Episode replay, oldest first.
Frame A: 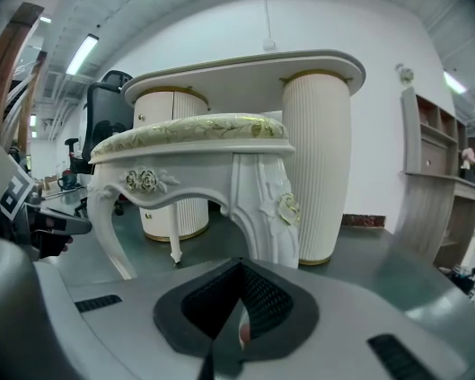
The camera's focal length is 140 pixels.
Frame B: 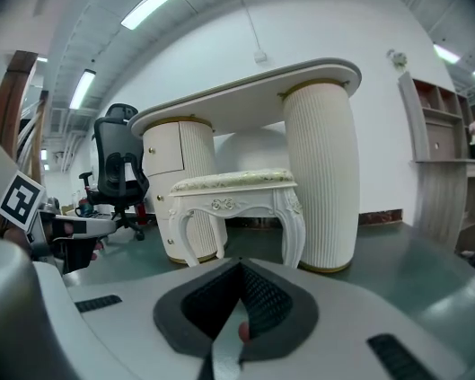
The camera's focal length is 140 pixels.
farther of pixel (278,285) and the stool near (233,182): The stool near (233,182).
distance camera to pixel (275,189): 27.3 cm.
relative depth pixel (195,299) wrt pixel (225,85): -30.2 cm.
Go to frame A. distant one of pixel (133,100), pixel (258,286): Pixel (133,100).
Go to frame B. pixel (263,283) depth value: 7.5 cm.
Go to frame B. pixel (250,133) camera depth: 83.9 cm.
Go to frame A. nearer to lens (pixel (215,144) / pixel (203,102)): Pixel (215,144).
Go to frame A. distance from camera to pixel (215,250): 53.4 cm.
